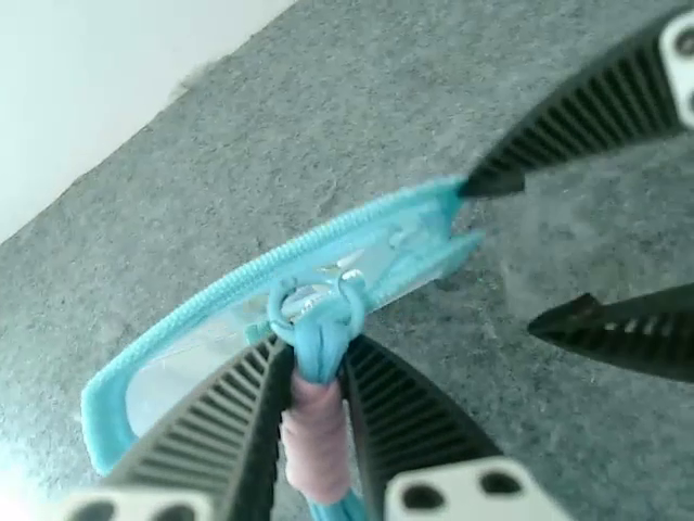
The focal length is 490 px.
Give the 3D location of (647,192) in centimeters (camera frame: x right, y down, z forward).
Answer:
(16.8, -4.1, 27.4)

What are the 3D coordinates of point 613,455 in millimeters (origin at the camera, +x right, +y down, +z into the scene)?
(130, 92, 238)

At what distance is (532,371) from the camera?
263mm

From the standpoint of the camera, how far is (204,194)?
38.6 cm

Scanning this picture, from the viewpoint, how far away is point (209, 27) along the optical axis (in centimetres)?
43.6

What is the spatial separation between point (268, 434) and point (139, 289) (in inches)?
12.30

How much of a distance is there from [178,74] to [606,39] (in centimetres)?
34.8

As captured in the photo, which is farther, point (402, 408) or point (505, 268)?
point (505, 268)

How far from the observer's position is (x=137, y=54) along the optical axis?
1.389 feet

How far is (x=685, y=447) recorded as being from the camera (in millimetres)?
229

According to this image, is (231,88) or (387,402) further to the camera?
(231,88)

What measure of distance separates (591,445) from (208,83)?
15.55 inches

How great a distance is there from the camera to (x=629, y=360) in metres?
0.11

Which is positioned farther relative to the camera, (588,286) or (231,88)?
(231,88)

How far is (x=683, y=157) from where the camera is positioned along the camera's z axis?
274 millimetres

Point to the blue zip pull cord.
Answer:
(317, 327)

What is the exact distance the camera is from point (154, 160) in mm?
419

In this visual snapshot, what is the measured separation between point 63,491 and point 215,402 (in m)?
0.32
